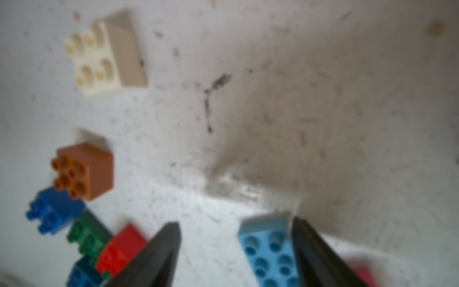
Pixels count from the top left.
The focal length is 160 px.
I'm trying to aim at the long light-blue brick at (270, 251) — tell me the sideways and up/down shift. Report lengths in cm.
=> I'd say 2.3 cm right and 1.2 cm down.
